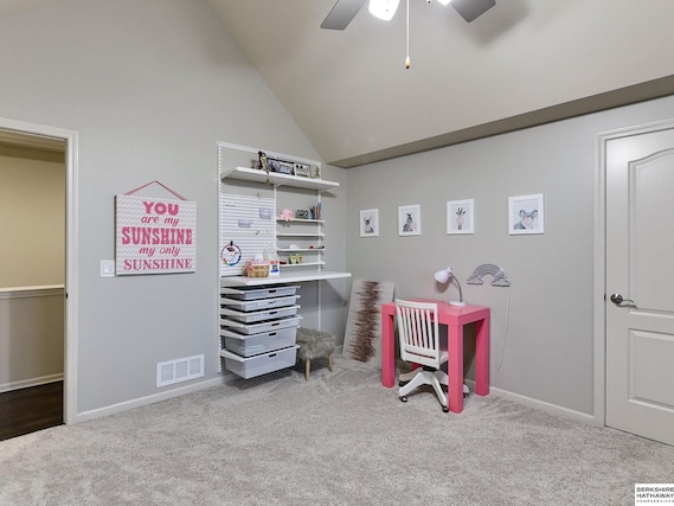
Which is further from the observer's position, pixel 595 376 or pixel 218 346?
pixel 218 346

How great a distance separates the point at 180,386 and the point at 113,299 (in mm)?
942

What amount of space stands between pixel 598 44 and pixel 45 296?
4.87 meters

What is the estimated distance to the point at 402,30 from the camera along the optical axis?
2702 mm

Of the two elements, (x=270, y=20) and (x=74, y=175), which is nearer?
(x=74, y=175)

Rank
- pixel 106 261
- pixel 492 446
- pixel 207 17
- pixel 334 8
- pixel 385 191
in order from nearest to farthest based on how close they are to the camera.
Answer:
pixel 334 8
pixel 492 446
pixel 106 261
pixel 207 17
pixel 385 191

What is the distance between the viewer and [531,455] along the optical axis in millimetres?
2245

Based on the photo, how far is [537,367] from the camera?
296cm

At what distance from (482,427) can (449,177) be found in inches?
84.5

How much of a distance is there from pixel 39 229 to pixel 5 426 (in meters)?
2.21

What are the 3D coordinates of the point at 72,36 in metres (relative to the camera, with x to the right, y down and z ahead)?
(-1.87, -1.53, 2.67)

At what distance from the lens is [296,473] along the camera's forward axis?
2.09 m

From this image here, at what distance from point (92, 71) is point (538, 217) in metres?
3.53

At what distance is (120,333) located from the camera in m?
2.89

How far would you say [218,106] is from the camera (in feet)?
11.2

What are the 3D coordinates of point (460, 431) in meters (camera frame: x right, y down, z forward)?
(0.84, 1.22, 2.55)

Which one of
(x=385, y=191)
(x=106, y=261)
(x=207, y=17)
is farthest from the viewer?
(x=385, y=191)

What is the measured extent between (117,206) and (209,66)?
4.92 ft

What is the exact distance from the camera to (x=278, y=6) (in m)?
2.99

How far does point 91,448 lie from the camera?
2.36 meters

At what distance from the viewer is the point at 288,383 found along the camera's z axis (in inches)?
136

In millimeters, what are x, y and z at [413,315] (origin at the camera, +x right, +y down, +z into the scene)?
(619, 505, 3011)

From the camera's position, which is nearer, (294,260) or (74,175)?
(74,175)
